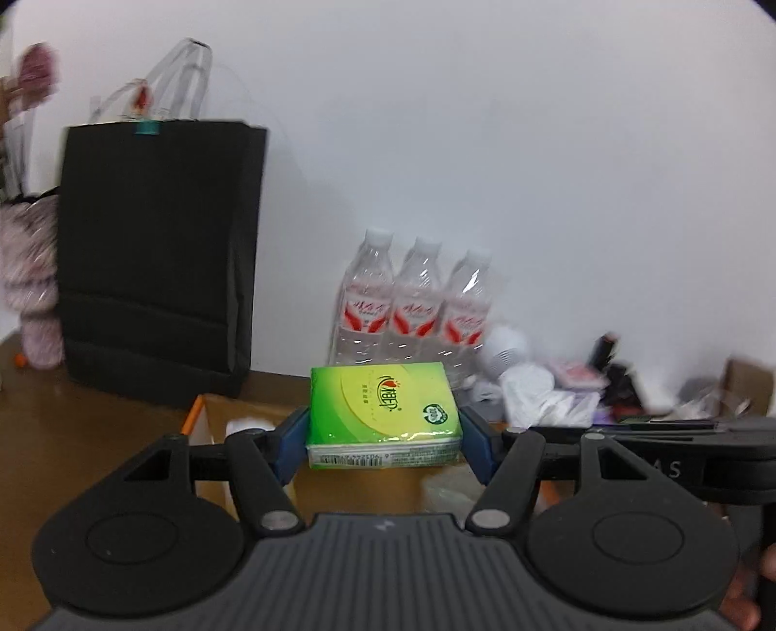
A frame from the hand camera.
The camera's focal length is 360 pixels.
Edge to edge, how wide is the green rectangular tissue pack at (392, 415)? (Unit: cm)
Close to 5.7 cm.
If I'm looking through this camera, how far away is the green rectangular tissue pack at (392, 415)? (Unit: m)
I'd estimate 0.136 m.
